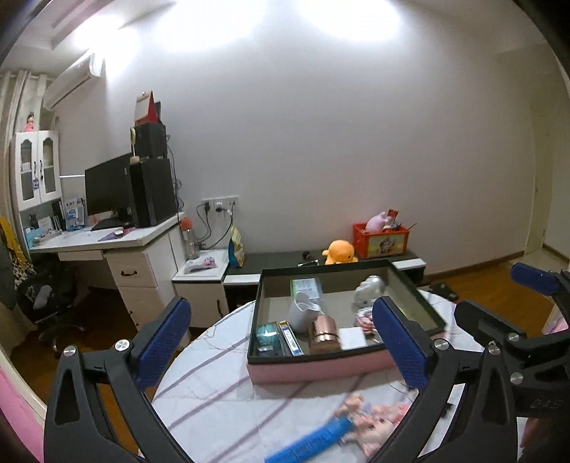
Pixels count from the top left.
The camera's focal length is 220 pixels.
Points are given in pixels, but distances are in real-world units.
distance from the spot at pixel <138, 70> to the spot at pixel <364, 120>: 5.4ft.
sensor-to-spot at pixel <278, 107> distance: 3.8ft.
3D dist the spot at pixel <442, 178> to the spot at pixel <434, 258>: 2.1ft.
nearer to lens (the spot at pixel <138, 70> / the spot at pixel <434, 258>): The spot at pixel <138, 70>.
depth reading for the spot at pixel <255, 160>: 4.1ft.
